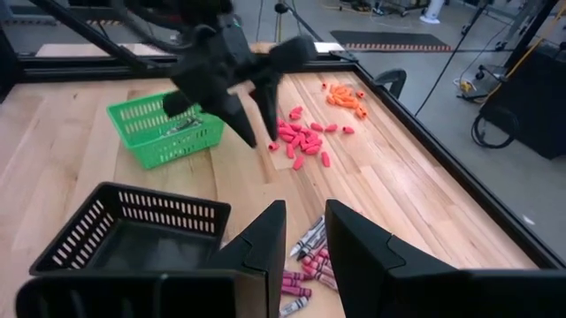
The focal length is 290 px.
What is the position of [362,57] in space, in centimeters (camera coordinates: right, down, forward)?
(78.8, -102.5, 282.0)

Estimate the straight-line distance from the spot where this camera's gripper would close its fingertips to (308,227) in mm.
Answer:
279

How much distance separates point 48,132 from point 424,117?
7.515ft

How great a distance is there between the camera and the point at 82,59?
1.938 feet

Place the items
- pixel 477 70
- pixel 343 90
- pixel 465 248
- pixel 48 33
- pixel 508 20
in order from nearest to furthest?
1. pixel 465 248
2. pixel 343 90
3. pixel 48 33
4. pixel 477 70
5. pixel 508 20

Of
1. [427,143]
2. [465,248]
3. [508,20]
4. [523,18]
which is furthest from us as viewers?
[508,20]

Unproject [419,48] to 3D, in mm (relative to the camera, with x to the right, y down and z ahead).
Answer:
(1544, -1277, 3199)

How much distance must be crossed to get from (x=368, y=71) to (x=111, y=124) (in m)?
0.573

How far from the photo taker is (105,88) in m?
0.558

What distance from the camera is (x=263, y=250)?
0.067 metres

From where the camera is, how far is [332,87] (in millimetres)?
656

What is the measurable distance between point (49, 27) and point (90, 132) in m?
3.064

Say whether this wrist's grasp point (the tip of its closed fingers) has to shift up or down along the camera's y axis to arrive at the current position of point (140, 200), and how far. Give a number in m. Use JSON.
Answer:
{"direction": "down", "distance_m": 0.027}

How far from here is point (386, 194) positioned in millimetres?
438

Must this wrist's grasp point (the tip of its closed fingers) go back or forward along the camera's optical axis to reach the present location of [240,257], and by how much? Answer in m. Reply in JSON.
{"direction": "back", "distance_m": 0.046}

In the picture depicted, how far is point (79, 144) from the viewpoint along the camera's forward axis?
438 mm

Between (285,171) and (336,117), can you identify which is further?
(336,117)

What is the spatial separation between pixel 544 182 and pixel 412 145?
1.878 meters

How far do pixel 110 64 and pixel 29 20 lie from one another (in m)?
3.105

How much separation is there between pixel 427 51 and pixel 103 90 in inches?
135.56

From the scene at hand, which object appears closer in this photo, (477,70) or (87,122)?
(87,122)

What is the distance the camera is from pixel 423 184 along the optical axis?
0.464 m

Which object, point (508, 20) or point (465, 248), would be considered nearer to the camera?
point (465, 248)

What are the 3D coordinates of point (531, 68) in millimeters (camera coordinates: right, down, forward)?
(1623, -608, 1851)

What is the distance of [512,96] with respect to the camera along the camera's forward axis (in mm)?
1975

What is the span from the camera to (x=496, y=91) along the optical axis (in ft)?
6.730

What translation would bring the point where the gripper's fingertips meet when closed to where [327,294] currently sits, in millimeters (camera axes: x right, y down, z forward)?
(40, 129, 207)
